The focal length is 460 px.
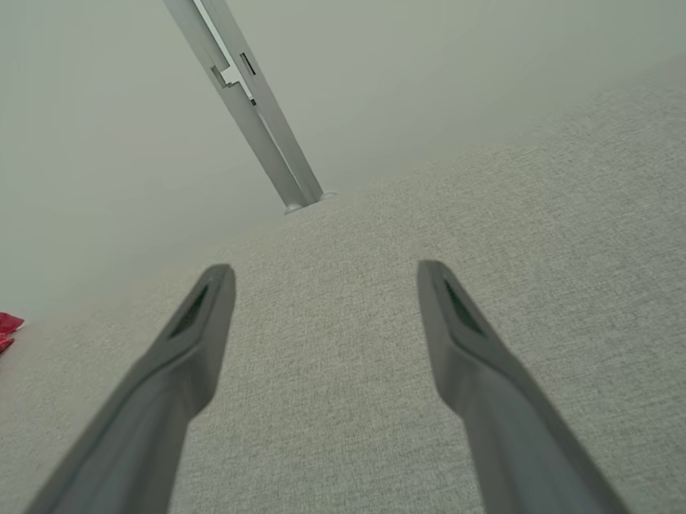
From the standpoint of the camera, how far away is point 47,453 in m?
0.321

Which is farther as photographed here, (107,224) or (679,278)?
(107,224)

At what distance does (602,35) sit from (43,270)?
1071 mm

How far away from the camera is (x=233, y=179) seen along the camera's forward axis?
793 millimetres

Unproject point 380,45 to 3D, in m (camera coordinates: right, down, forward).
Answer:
(0.055, -0.310, 0.665)

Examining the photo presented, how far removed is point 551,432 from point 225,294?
66 mm

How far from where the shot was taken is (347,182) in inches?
31.01

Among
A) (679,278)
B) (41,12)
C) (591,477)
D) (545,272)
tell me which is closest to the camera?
(591,477)

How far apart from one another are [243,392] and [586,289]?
20.4 cm

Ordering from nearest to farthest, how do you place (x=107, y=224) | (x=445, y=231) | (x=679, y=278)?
(x=679, y=278)
(x=445, y=231)
(x=107, y=224)

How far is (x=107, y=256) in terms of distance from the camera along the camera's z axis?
879 mm

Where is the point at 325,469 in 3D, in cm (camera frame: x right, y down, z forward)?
(-0.8, 10.3, 22.7)

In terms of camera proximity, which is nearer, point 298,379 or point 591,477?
point 591,477

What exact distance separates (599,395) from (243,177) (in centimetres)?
68.2

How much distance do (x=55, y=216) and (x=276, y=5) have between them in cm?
56.7

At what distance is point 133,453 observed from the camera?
0.065 metres

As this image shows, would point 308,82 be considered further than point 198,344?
Yes

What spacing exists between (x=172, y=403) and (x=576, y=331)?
0.209m

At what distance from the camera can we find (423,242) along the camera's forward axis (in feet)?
1.089

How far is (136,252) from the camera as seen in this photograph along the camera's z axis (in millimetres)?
875

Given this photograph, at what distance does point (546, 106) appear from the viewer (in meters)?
0.717

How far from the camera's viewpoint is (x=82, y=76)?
0.686 m

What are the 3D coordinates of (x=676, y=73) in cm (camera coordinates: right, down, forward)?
(28.0, -15.5, 39.4)
